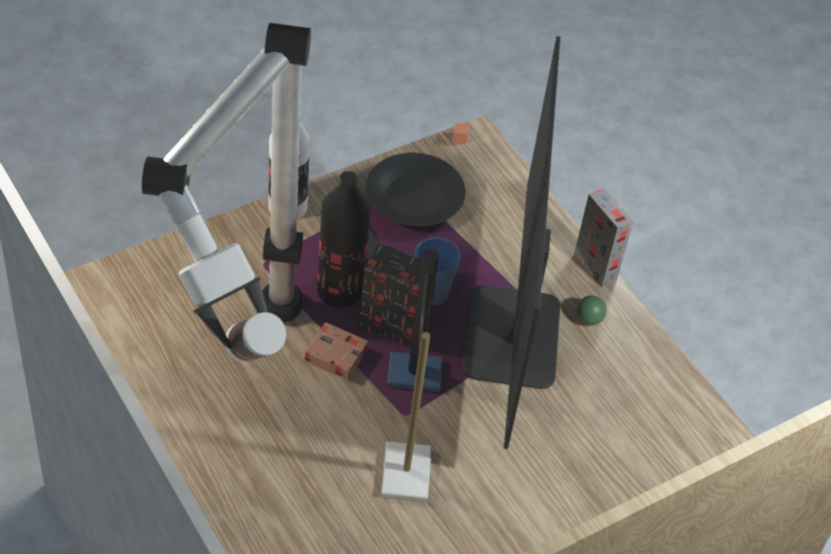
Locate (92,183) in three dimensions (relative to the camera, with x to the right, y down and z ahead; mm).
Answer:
(-813, -234, 4079)

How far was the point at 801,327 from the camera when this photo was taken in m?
3.970

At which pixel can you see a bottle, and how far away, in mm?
(256, 337), 2419 mm

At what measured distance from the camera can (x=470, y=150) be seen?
3.310 m

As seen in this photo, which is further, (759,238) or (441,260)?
(759,238)

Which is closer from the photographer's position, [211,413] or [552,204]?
[211,413]

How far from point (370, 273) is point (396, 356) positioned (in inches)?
6.86

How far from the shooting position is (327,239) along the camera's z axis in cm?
288.8

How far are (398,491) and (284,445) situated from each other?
0.721 ft

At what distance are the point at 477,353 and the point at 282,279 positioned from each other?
1.251ft

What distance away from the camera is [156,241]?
3.087 metres

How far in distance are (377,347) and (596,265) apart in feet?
1.499

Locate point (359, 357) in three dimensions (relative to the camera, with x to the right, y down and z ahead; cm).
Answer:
(-10.1, 14.5, 292.9)

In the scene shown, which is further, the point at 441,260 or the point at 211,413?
the point at 441,260

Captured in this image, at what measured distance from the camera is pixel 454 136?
3306mm

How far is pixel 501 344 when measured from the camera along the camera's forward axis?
298.6 centimetres

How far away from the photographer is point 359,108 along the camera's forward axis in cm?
432.7

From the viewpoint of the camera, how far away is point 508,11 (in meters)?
4.624
